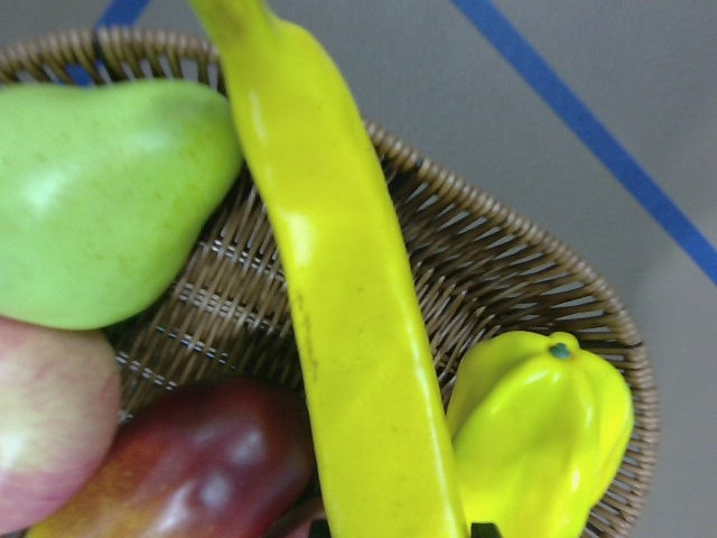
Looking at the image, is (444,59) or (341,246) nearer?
(341,246)

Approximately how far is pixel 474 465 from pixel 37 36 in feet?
0.832

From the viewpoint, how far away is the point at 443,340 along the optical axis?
260mm

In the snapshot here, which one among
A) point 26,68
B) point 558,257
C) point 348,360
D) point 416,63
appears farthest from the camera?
point 416,63

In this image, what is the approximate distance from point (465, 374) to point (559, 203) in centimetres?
11.0

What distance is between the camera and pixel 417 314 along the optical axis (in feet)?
0.458

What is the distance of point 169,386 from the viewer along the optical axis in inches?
9.73

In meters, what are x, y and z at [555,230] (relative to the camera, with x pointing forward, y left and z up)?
(0.266, -0.101, 0.019)

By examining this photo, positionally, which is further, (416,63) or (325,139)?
(416,63)

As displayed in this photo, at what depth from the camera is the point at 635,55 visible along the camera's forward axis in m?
0.246

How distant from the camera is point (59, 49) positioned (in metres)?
0.175

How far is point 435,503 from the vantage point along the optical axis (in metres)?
0.131

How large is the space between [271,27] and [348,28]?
11.3cm

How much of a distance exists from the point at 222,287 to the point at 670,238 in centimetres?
23.1

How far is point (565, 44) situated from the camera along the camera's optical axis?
0.242 metres

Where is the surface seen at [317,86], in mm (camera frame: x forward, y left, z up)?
(139, 11, 48)

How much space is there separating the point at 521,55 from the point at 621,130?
0.208ft

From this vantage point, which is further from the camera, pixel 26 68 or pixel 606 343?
pixel 606 343

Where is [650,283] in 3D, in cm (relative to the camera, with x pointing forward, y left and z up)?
(27.8, -15.7, -0.9)

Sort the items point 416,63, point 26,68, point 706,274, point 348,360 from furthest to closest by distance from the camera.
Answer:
point 706,274, point 416,63, point 26,68, point 348,360

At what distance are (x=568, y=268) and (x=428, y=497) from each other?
0.412 ft

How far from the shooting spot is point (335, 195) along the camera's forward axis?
139 mm

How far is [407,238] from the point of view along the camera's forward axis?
23.1 cm
